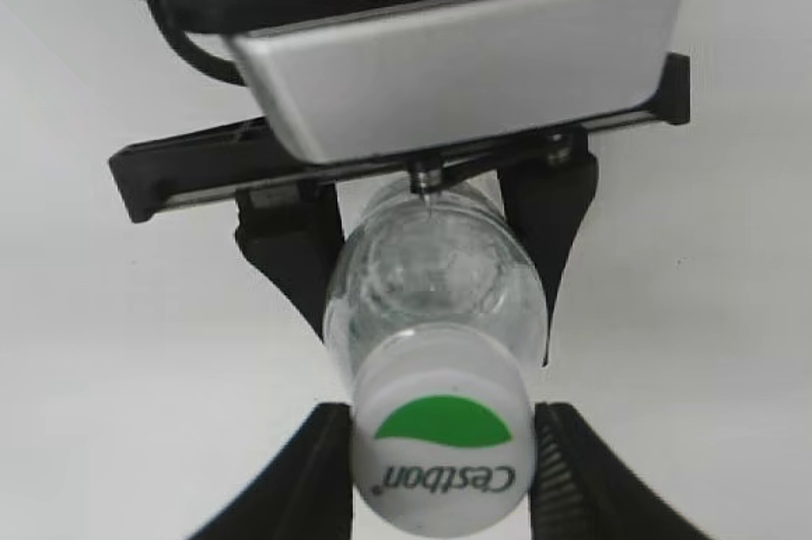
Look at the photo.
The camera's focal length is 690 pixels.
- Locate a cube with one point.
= no cube in view
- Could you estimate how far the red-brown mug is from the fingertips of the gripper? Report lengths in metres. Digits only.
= not visible
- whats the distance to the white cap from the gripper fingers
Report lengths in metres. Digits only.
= 0.011
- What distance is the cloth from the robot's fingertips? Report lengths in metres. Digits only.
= not in frame
